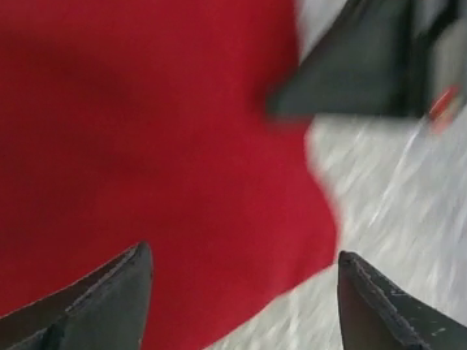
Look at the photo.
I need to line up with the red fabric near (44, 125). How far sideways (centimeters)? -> 9.6 cm to the left
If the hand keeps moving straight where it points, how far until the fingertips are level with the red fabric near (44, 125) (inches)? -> 3.6 in
